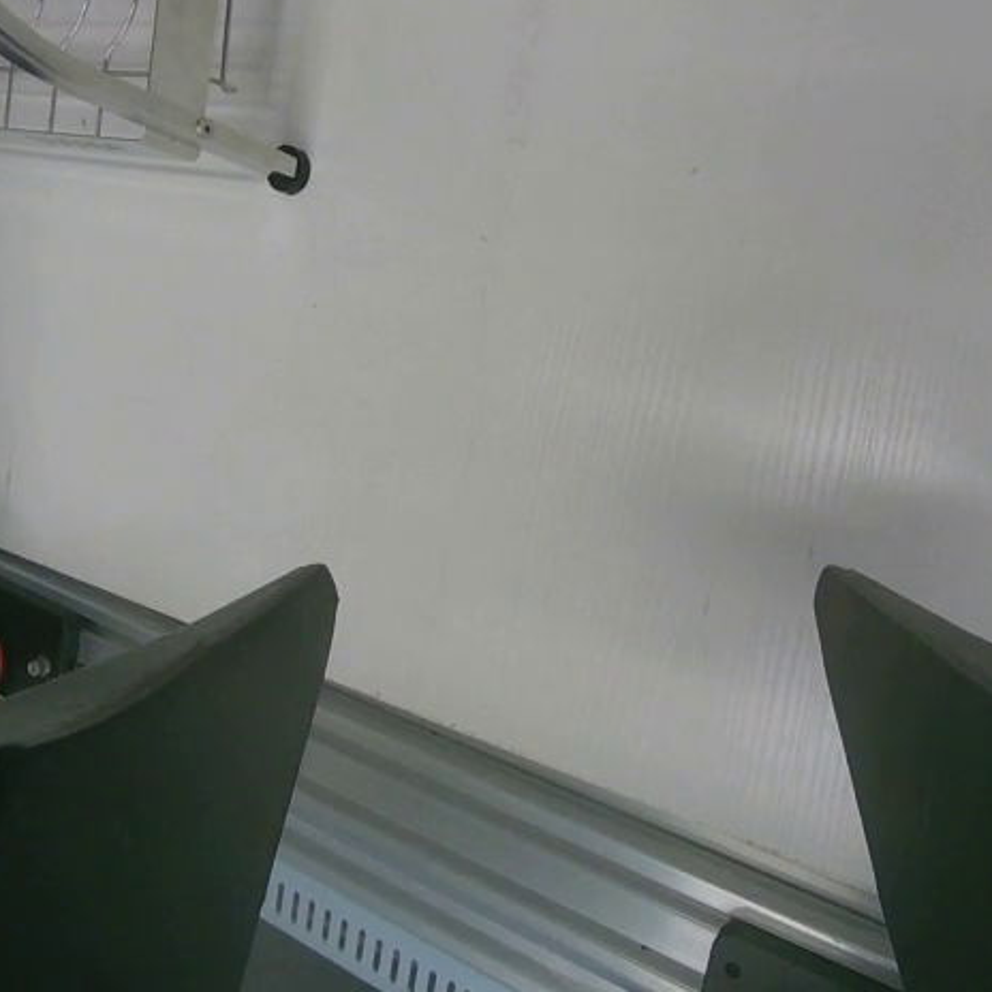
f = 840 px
- Is the dish rack at (x=56, y=56) less than 0.4 m from where the fingers end?
A. No B. Yes
- B.
